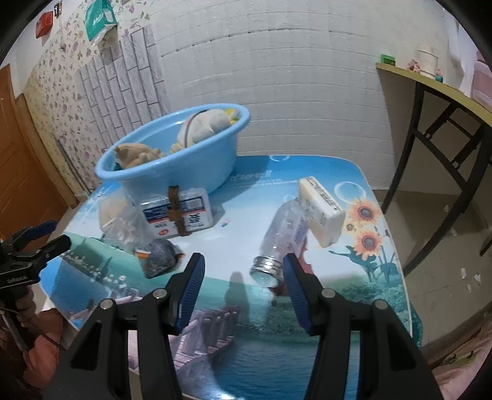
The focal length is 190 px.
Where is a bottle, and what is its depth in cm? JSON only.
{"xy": [284, 238], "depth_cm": 16.3}
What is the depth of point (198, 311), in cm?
15.1
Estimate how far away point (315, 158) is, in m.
0.31
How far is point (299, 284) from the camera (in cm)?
8.3
